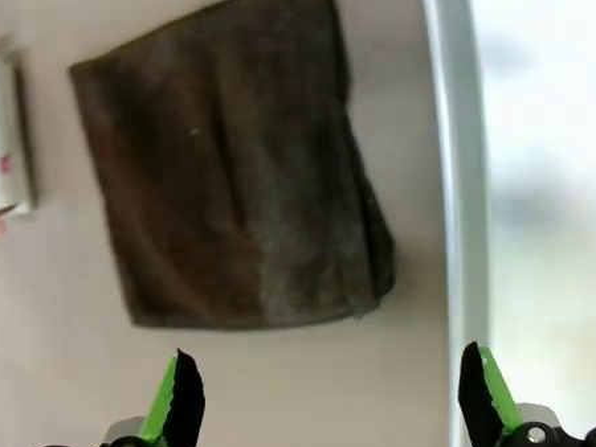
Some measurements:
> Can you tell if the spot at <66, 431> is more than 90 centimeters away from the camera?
No.
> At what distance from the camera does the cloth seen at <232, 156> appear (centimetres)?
23.5
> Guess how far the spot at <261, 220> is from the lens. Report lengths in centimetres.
23.4
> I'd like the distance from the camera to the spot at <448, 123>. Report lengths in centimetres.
17.5
